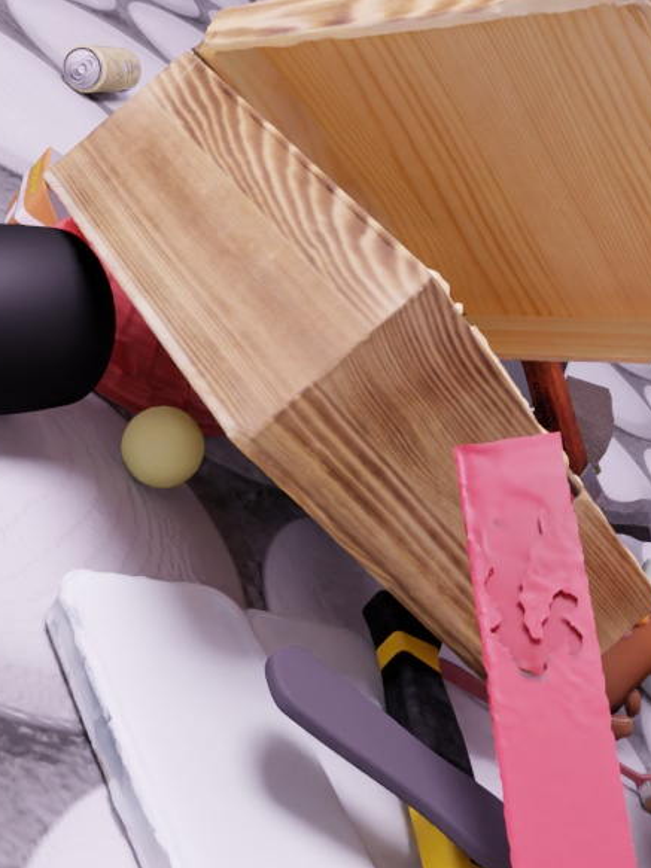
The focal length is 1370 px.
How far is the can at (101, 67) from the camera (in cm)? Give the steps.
Opposite edges: (60, 70), (141, 70)
True size ≈ 6.8 cm
Size in pixels = 141 - 60 = 81 px
Distance from the camera = focal length · true size / size in pixels = 1370 · 6.8 / 81 = 115.0 cm
